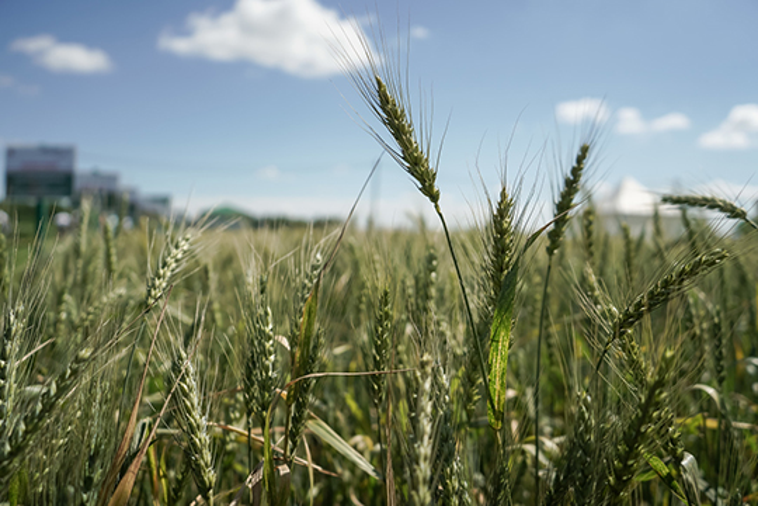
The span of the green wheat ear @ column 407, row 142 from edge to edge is 1 centimetre.
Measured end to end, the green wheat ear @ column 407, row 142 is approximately 9 centimetres.
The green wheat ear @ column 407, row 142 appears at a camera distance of 30 centimetres.
